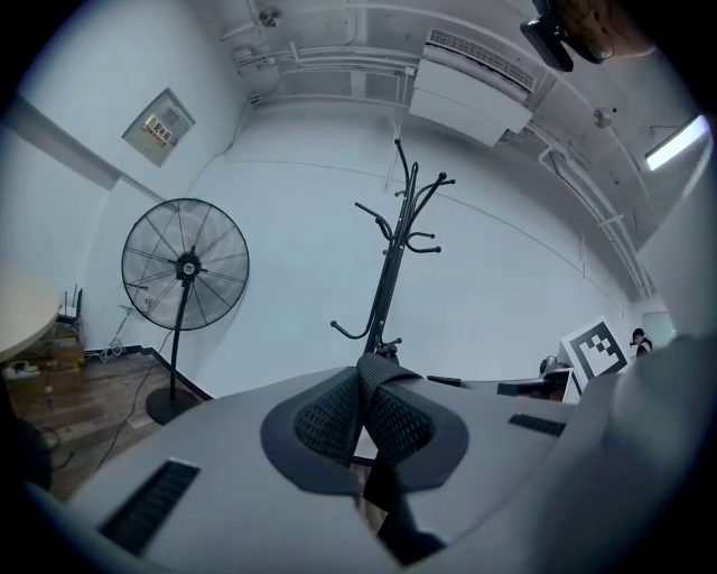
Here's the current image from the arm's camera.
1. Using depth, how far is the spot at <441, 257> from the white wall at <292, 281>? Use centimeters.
109 centimeters
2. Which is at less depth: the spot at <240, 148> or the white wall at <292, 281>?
the white wall at <292, 281>
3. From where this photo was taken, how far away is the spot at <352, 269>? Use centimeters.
114 centimeters
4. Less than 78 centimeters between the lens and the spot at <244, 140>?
nope
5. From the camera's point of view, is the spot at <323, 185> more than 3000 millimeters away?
nope
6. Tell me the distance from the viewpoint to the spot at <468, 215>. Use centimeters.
126 centimeters
